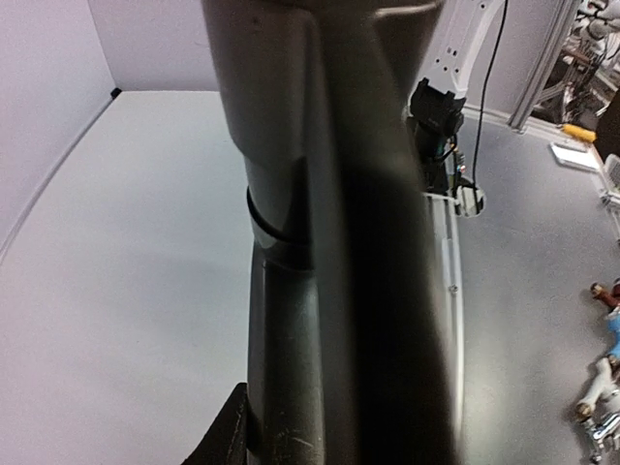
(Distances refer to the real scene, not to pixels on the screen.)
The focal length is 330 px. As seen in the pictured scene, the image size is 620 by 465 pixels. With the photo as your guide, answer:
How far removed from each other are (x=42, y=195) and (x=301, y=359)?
0.731m

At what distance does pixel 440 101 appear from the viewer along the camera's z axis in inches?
17.93

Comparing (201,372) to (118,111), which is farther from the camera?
(118,111)

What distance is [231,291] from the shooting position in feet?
1.444

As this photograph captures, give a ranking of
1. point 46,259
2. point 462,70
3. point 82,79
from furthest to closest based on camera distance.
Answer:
point 82,79, point 46,259, point 462,70

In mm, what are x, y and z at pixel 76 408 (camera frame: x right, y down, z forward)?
(-307, 247, 329)

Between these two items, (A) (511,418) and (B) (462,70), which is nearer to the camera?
(A) (511,418)

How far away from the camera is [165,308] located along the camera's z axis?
42.2cm

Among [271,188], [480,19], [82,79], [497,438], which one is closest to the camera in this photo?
[271,188]

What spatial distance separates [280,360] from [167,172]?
0.567m

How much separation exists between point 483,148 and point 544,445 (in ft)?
1.832

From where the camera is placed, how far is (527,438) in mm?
301

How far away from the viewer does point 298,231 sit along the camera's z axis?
0.244ft

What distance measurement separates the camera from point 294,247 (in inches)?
3.09

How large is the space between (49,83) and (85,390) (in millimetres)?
639

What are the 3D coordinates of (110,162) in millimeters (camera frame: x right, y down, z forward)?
(-393, -132, 594)

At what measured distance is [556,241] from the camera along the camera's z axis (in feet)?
1.558

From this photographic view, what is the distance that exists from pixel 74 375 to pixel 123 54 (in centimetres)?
74.6

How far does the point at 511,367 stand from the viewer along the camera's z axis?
361 mm

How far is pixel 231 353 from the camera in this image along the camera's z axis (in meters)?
0.390

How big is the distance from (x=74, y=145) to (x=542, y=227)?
101.5 centimetres

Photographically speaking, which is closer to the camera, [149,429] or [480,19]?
[149,429]

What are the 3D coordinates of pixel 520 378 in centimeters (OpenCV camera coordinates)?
(30.0, 20.8, 35.1)
